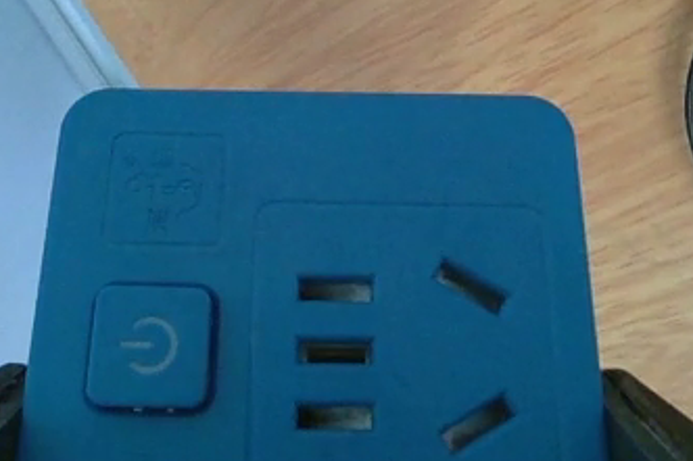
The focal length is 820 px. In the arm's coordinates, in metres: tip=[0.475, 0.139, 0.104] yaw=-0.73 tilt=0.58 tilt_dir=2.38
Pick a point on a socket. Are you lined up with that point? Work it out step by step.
Socket: pixel (410, 240)
Going straight down, the gripper lands at: (563, 130)
Offset right in the picture: about 0.018 m (measured parallel to the ground, though from here the point appears left of the landing spot)
Offset up in the picture: about 0.037 m (measured parallel to the ground, though from here the point appears below the landing spot)
Picture right, in the arm's axes = (cos(yaw), sin(yaw)) = (cos(-0.73), sin(-0.73)) = (0.745, -0.667)
Picture up, in the arm's axes = (-sin(yaw), cos(yaw)) = (0.667, 0.745)
Move = offset right * picture right + offset up * picture up = 0.018 * (0.745, -0.667) + 0.037 * (0.667, 0.745) = (0.038, 0.016) m
New position = tip + move = (0.475, 0.139) + (0.038, 0.016) = (0.513, 0.155) m
Distance to move = sqrt(0.038^2 + 0.016^2) = 0.041 m
Lined up (within 0.02 m)? 0.041 >= 0.02, so no
